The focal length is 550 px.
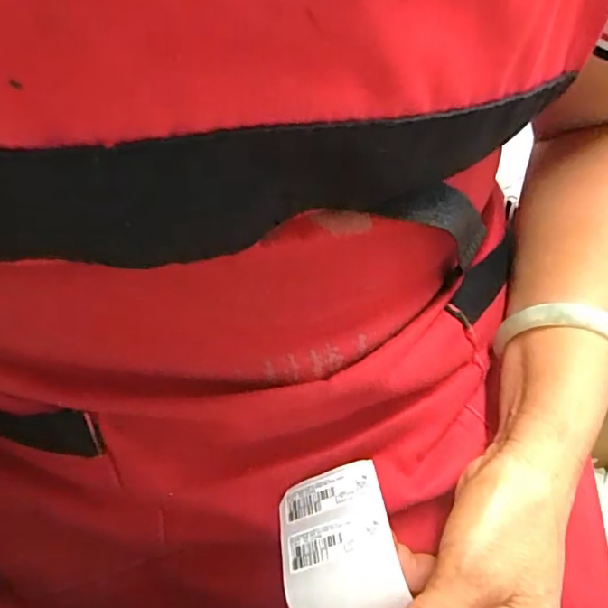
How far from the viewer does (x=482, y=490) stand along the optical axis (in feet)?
0.731

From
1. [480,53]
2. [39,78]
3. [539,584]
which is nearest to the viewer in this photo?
[39,78]

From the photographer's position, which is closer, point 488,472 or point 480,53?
point 480,53

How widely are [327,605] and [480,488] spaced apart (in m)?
0.082

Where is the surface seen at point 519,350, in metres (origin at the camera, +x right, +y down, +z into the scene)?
(0.113, 0.026, 0.282)

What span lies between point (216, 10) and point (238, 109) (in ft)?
0.078

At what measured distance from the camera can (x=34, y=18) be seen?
0.144 metres

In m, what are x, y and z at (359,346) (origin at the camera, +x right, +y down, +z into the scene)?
(0.027, 0.022, 0.260)

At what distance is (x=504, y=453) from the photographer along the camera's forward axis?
23.9 cm

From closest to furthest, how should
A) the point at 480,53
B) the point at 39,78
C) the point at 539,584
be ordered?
1. the point at 39,78
2. the point at 480,53
3. the point at 539,584

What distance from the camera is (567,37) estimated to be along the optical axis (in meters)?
0.205

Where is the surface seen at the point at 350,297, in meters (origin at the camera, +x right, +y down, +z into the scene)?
(0.022, -0.001, 0.249)

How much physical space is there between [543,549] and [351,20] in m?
0.203

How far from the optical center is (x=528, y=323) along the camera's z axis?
277 mm

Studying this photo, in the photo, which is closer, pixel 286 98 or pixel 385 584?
pixel 286 98

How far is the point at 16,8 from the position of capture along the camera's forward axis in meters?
0.143

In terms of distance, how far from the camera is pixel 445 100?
0.619 feet

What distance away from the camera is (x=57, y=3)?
0.144 m

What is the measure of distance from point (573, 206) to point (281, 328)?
0.175 metres

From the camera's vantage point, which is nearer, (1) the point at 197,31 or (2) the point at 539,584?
(1) the point at 197,31

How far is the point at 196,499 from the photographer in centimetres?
26.4

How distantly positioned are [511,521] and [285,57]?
0.187 metres

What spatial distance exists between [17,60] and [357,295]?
15.1cm
